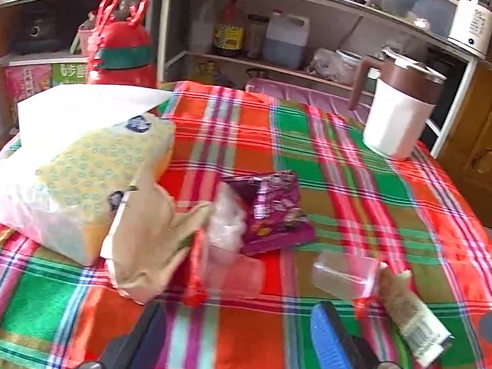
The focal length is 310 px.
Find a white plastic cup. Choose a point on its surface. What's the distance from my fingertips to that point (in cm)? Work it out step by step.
Where the fingertips would meet: at (236, 308), depth ~ 13.1 cm
White plastic cup: at (347, 277), depth ~ 18.0 cm
Ahead = object depth - fingertip depth = 18.0 - 13.1 = 4.9 cm
Right of the fingertips ~ 6.7 cm
Down from the fingertips ~ -0.4 cm
Straight-line distance = sqrt(ahead**2 + right**2 + down**2) = sqrt(4.9**2 + 6.7**2 + (-0.4)**2) = 8.3 cm
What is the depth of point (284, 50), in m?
1.04
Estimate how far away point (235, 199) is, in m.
0.22
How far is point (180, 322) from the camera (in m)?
0.17
